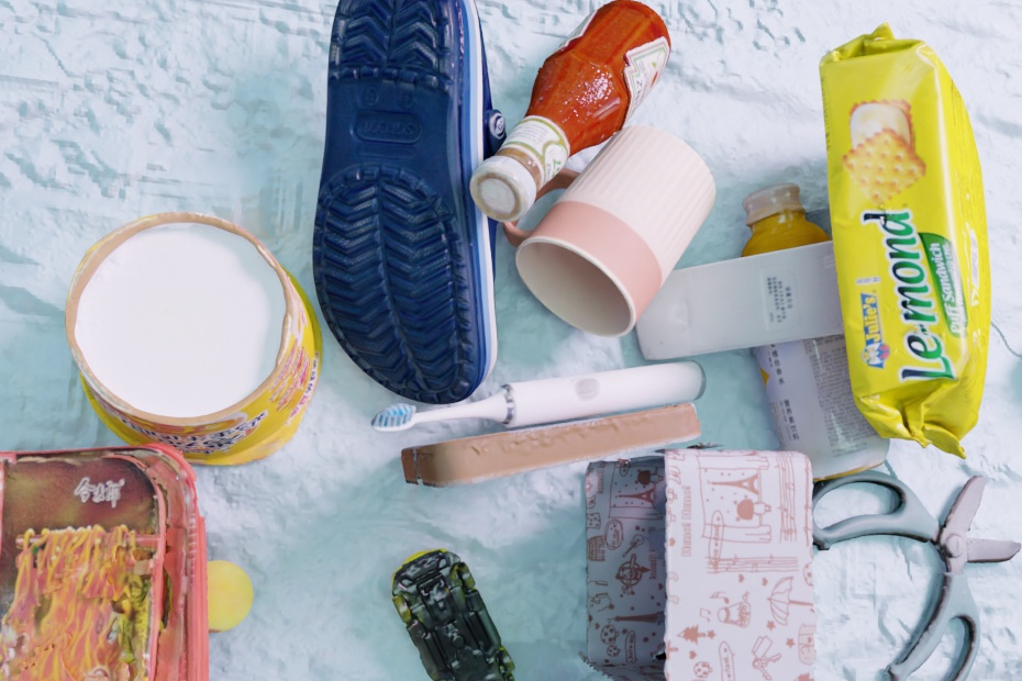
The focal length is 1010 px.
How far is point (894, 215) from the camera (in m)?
0.573
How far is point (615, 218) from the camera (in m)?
0.581
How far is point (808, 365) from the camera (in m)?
0.616
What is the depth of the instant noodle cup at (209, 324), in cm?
54.7
